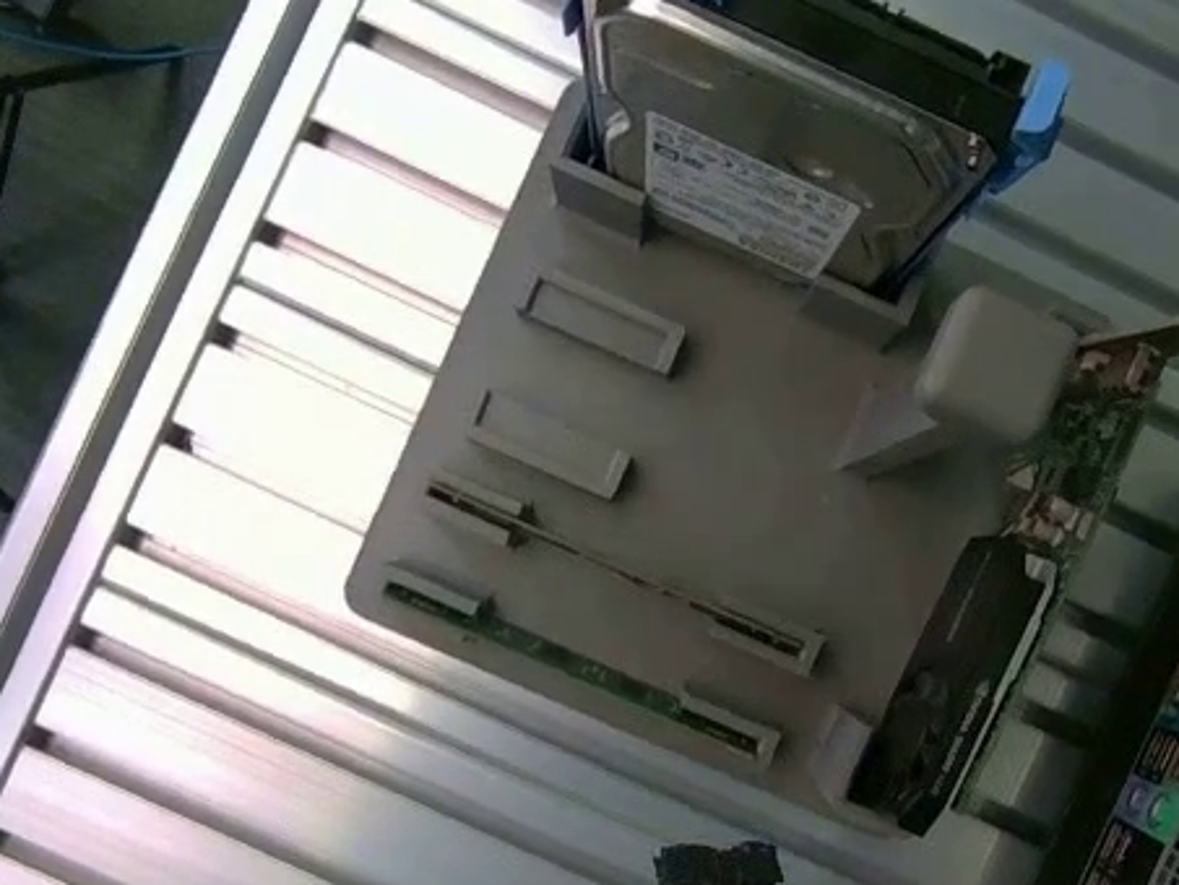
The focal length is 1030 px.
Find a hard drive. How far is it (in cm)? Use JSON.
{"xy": [802, 126], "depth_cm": 24.0}
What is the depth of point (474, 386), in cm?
35.9
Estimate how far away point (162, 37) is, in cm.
118.7
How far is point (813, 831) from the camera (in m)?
0.38
